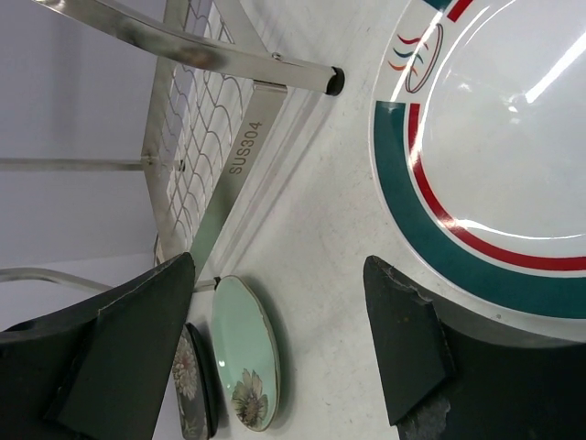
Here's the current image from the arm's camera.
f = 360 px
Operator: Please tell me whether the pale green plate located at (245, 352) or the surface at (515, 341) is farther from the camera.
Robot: The pale green plate located at (245, 352)
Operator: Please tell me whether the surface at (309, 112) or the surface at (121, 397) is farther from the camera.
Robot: The surface at (309, 112)
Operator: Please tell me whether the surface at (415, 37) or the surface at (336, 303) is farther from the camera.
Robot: The surface at (336, 303)
